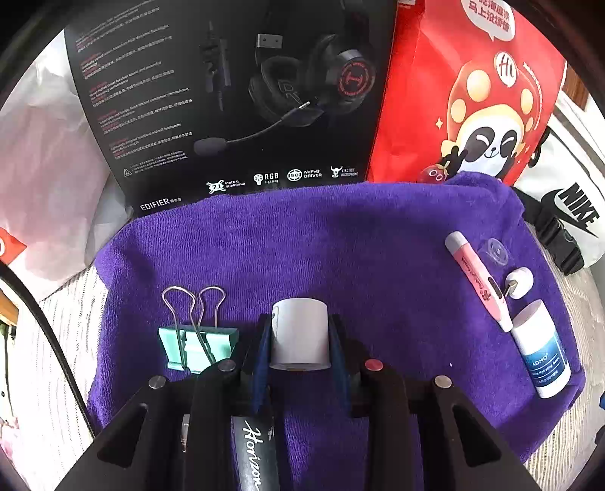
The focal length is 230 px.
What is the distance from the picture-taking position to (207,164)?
5.89 inches

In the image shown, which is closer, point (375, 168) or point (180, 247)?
point (180, 247)

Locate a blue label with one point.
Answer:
[540, 353]

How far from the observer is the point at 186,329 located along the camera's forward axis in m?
0.105

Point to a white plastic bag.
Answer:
(45, 181)

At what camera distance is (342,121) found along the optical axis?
0.463ft

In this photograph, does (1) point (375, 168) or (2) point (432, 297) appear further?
(1) point (375, 168)

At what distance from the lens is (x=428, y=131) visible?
13.4 cm

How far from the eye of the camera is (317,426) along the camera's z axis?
0.099 metres

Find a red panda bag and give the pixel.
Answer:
[476,94]

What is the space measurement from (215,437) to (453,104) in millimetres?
222

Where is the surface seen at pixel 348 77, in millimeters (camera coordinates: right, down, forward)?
(32, -119, 112)

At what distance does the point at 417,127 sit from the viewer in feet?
0.438

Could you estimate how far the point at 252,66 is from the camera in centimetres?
9.7

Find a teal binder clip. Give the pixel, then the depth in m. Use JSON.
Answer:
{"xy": [197, 342], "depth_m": 0.104}

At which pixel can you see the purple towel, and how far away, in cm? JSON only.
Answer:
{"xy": [321, 241], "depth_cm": 15.1}

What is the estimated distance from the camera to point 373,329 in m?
0.127

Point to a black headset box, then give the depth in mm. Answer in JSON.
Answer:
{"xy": [235, 98], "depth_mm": 113}

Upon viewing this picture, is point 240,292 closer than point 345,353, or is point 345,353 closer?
point 345,353

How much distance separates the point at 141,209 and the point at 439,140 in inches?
9.96

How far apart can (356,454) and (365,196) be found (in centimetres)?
15.5

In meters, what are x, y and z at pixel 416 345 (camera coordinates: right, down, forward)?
(0.071, 0.050, 0.121)

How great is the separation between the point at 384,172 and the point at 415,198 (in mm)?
42
